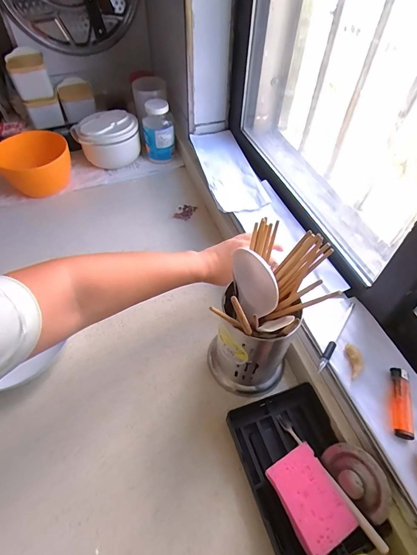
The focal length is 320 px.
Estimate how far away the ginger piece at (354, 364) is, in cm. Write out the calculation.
Edge pixels: (347, 343), (356, 378)
True size across the line of sight ≈ 4.8 cm
Size in pixels = √((356 - 347)² + (378 - 343)²) = 36 px
Distance = focal length · true size / size in pixels = 320 · 4.8 / 36 = 42.7 cm
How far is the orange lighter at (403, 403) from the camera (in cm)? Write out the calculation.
Edge pixels: (396, 367), (403, 439)
True size across the line of sight ≈ 8.9 cm
Size in pixels = √((403 - 396)² + (439 - 367)²) = 72 px
Distance = focal length · true size / size in pixels = 320 · 8.9 / 72 = 39.6 cm
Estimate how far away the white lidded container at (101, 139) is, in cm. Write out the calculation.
Edge pixels: (71, 134), (139, 134)
True size across the line of sight ≈ 17.2 cm
Size in pixels = 139 - 71 = 68 px
Distance = focal length · true size / size in pixels = 320 · 17.2 / 68 = 80.9 cm
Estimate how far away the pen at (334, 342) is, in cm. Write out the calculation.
Edge pixels: (353, 302), (318, 372)
True size across the line of sight ≈ 11.1 cm
Size in pixels = √((353 - 318)² + (372 - 302)²) = 78 px
Distance = focal length · true size / size in pixels = 320 · 11.1 / 78 = 45.5 cm
